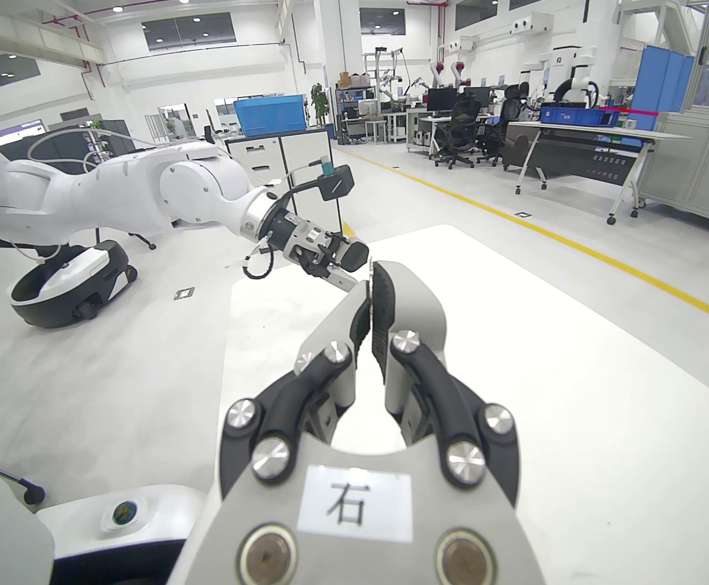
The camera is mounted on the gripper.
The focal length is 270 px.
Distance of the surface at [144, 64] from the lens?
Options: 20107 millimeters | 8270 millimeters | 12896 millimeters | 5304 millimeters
5304 millimeters
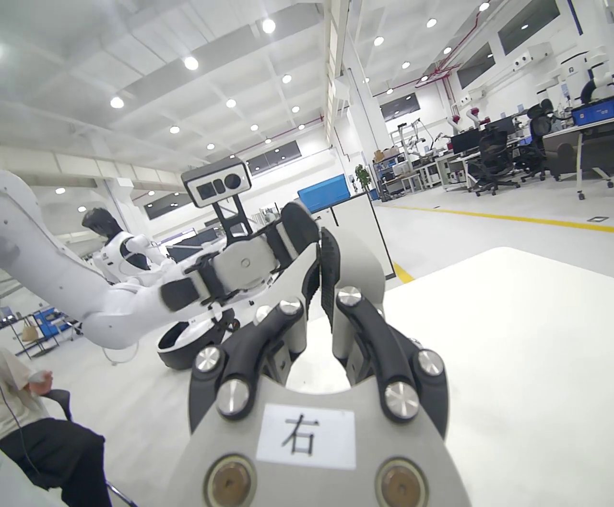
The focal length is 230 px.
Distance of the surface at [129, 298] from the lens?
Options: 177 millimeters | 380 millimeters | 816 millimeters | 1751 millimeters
380 millimeters
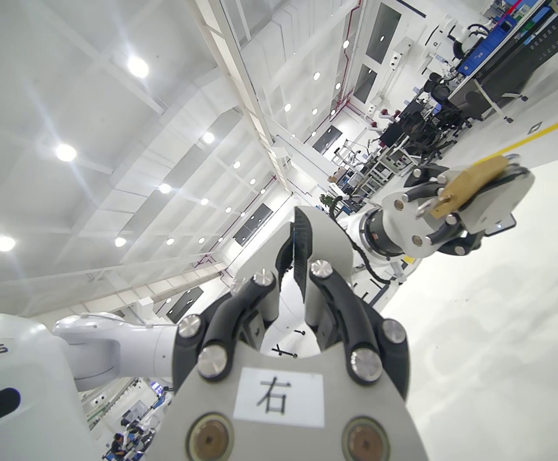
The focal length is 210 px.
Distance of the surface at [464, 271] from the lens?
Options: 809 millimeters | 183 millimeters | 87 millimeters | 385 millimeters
385 millimeters
